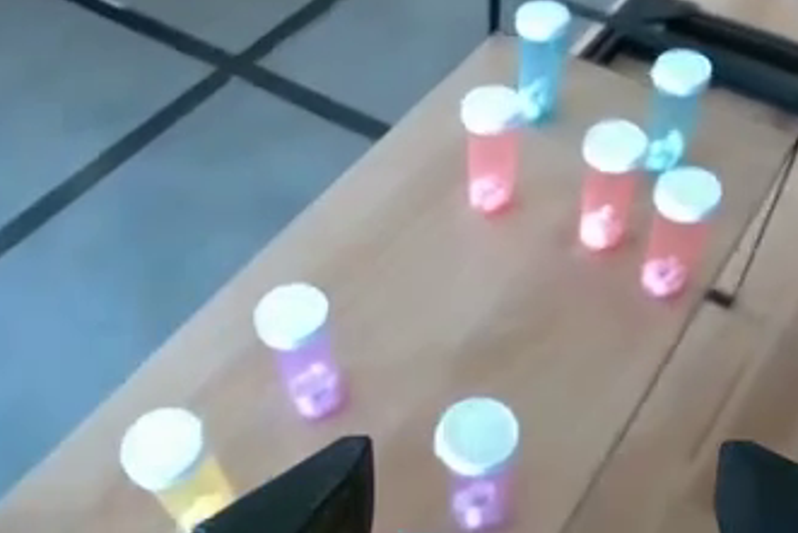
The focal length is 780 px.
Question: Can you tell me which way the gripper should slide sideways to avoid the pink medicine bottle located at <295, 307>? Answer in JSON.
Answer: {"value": "right"}

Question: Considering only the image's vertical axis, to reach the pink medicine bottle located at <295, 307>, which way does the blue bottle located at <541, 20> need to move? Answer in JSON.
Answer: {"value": "down"}

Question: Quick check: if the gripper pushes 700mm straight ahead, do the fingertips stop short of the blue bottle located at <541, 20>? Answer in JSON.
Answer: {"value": false}

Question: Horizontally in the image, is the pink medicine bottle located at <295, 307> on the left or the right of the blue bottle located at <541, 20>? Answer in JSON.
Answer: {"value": "left"}

